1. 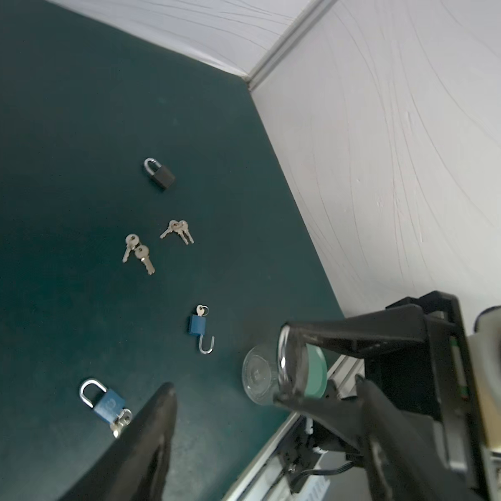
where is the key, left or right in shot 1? left
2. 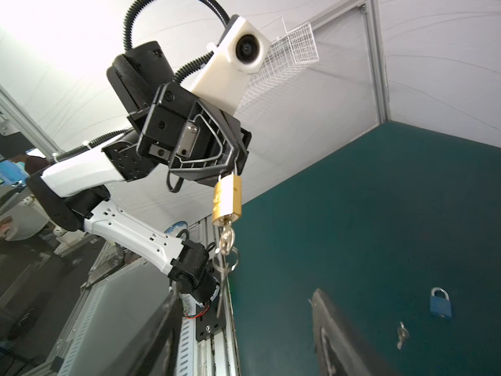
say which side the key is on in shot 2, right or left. right
